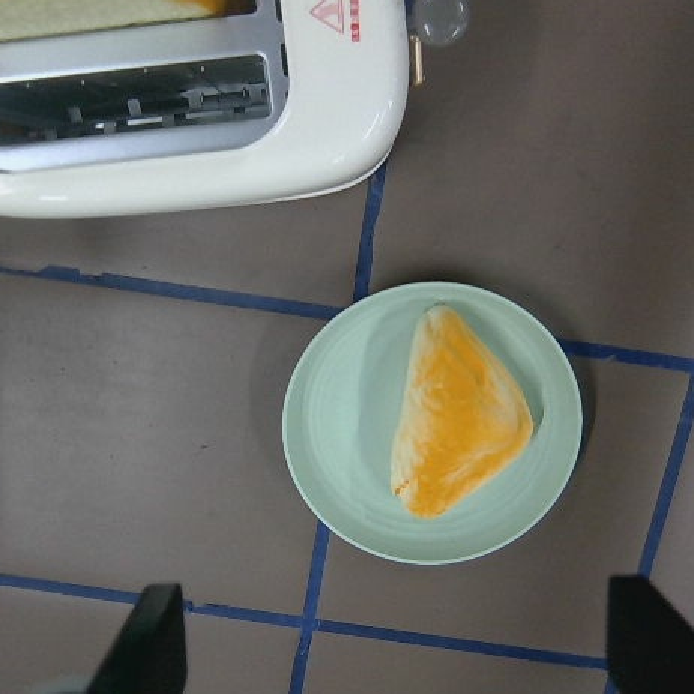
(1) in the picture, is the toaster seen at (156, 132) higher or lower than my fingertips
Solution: In the picture, the toaster seen at (156, 132) appears higher than the fingertips.
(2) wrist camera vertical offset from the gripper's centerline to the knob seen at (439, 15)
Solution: It's 18.6 cm up.
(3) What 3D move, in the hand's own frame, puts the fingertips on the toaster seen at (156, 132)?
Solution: The gripper should go 9.1 cm left, 13.5 cm up and 15.1 cm forward.
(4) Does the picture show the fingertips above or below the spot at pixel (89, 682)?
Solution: In the picture, the fingertips are above the spot at pixel (89, 682).
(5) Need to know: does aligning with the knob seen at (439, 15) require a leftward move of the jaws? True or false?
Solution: False.
